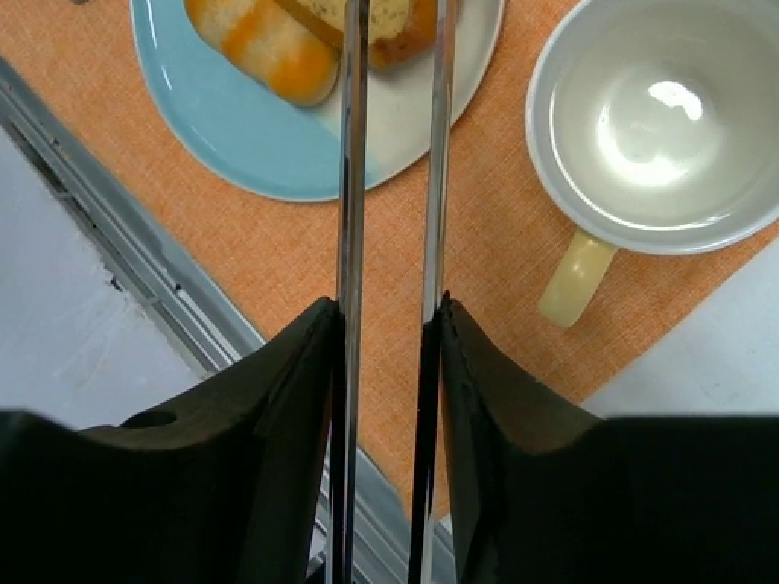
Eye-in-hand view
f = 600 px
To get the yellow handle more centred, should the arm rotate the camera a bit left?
no
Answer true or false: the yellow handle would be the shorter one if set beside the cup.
true
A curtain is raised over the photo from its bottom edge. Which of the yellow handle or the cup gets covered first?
the yellow handle
